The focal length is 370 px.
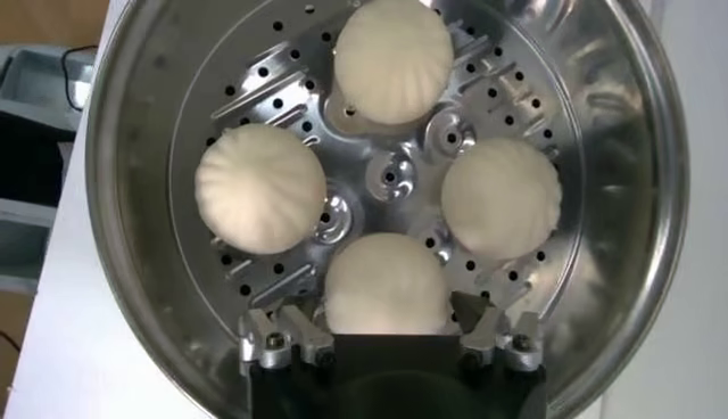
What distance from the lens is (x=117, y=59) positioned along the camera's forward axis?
0.567 ft

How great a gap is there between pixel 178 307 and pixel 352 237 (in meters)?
0.111

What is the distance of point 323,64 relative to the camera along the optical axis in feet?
0.831

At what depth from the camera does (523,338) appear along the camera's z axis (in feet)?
0.504

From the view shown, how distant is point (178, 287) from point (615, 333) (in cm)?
23.5

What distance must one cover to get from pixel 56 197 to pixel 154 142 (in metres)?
0.816

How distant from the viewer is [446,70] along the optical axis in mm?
227

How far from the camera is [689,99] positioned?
1.254ft

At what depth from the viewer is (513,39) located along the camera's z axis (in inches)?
10.09

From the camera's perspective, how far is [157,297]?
180mm

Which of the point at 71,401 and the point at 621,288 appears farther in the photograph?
the point at 71,401

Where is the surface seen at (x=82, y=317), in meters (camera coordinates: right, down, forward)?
(-0.282, 0.104, 0.363)

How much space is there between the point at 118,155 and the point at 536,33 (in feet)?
0.840

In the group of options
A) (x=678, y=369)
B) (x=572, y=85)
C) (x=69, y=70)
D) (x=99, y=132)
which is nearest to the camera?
(x=99, y=132)

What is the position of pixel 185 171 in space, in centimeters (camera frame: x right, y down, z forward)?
(-11.5, -2.5, 23.4)

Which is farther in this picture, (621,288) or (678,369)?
(678,369)

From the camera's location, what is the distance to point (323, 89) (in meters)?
0.252

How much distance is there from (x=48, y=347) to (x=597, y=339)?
0.465m

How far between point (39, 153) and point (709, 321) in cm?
112.8

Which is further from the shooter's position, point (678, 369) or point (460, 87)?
point (678, 369)

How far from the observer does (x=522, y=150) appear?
22.1cm

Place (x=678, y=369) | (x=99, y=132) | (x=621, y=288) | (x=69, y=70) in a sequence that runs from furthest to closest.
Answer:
1. (x=69, y=70)
2. (x=678, y=369)
3. (x=621, y=288)
4. (x=99, y=132)

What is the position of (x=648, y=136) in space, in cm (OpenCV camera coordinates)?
(15.2, -4.1, 20.0)
